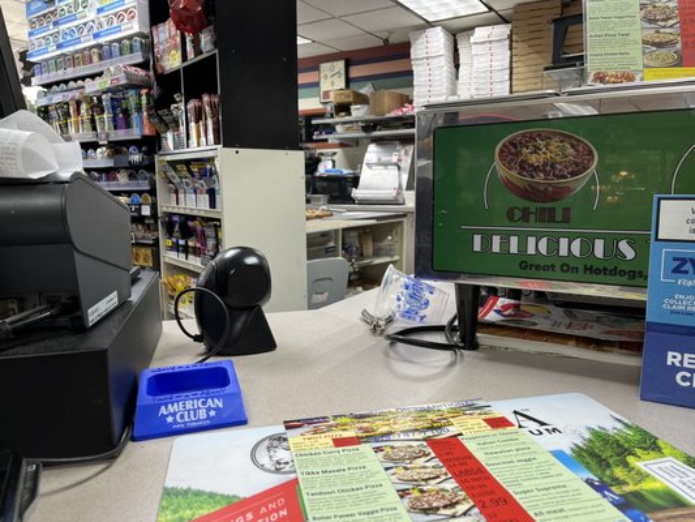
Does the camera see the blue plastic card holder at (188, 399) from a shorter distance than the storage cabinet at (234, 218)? yes
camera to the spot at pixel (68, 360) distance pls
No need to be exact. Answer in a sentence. It's 1.0m away.
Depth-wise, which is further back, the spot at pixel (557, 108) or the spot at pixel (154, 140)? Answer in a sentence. That's the spot at pixel (154, 140).
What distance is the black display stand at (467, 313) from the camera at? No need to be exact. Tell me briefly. 1.4m or so.
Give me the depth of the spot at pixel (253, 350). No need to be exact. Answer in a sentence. Its depth is about 1.4m.
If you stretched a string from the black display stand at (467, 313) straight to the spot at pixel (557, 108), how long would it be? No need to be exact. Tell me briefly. 0.4m or so.
